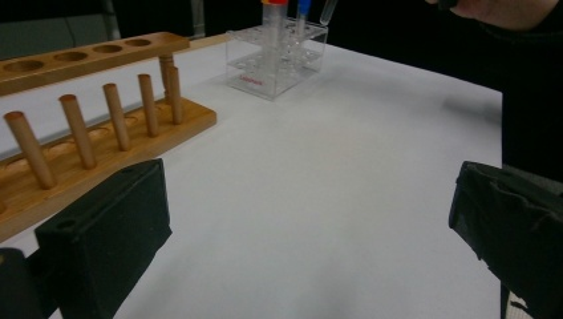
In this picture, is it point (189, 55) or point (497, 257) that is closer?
point (497, 257)

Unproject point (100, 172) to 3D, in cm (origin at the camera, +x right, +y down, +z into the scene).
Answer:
(-14.2, 0.9, 22.5)

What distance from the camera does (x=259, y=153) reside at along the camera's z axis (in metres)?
0.291

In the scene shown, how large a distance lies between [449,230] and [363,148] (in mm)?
120

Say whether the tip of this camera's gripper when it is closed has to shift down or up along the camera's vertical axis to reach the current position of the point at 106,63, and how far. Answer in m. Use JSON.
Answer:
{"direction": "up", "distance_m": 0.084}

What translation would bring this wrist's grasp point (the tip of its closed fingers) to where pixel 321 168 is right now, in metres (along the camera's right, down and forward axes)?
(0.030, 0.000, 0.168)

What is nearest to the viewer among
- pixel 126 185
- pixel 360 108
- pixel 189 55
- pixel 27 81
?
pixel 126 185

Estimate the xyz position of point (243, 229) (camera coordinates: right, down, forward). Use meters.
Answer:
(-0.028, 0.051, 0.213)

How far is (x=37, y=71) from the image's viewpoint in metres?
0.195

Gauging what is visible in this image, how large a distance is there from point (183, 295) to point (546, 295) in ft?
0.542

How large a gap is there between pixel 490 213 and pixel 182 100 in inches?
12.61

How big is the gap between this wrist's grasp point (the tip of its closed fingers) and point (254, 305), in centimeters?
9.9

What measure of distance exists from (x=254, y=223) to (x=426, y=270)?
0.126m

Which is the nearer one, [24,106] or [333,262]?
[333,262]

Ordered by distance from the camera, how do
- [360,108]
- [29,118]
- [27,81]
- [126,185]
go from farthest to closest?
1. [360,108]
2. [29,118]
3. [27,81]
4. [126,185]

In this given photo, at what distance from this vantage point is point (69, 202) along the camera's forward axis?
0.693 ft

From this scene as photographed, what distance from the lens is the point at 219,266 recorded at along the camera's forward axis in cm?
18.7

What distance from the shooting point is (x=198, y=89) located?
395 mm

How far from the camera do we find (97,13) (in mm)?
1525

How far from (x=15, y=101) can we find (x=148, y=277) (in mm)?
297

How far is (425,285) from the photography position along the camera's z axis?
0.622 ft

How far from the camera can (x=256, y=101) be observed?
1.257ft

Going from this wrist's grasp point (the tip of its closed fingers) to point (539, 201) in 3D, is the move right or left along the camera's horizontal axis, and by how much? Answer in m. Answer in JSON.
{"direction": "right", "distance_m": 0.047}

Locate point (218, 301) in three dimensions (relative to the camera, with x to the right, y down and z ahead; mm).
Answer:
(-37, 83, 169)

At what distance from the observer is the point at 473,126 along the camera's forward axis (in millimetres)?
385

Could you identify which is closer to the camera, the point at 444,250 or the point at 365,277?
the point at 365,277

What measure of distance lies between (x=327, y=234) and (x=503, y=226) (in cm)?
15.3
